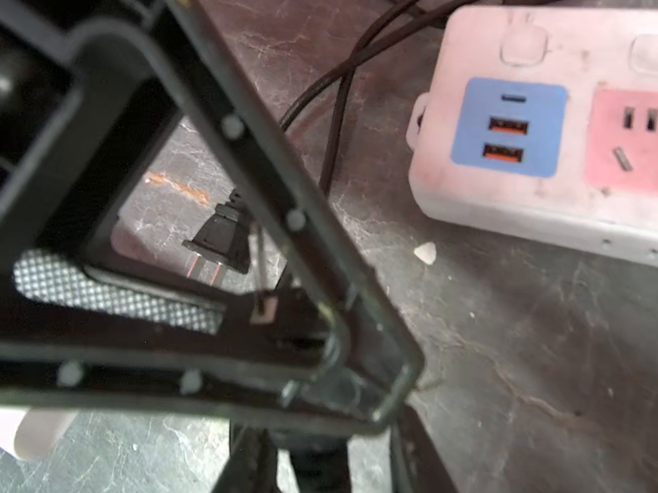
What's farther from the viewpoint: the spot at pixel (618, 408) or the spot at pixel (112, 458)?
Options: the spot at pixel (618, 408) | the spot at pixel (112, 458)
Answer: the spot at pixel (112, 458)
How much deeper does the spot at pixel (356, 131) sit in the image than the spot at pixel (434, 332)?
Options: 0.033 m | 0.064 m
Answer: 0.033 m
Who's farther from the camera here, the spot at pixel (621, 472) or the spot at pixel (383, 38)?
Options: the spot at pixel (621, 472) | the spot at pixel (383, 38)
Answer: the spot at pixel (383, 38)
